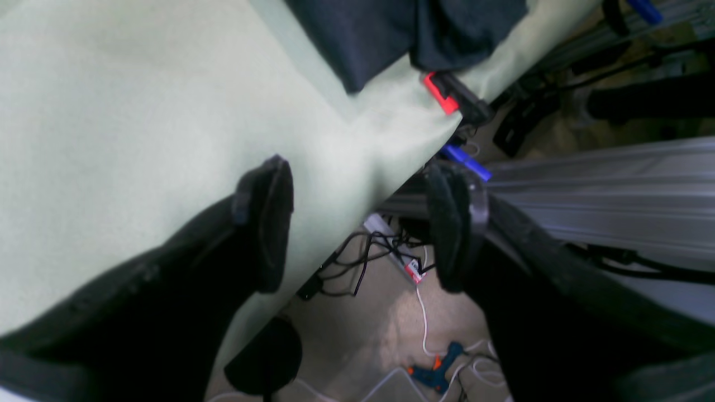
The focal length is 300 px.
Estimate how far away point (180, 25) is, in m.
0.167
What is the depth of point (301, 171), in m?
0.193
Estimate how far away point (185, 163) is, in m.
0.171
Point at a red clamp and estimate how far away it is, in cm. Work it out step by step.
Location: (448, 102)
Opposite edges: (427, 74), (454, 111)
Apparent size = √((454 - 427)² + (111 - 74)²) = 46 px
Real size ≈ 3.3 cm
Distance = focal length · real size / apparent size = 300 · 3.3 / 46 = 21.5 cm
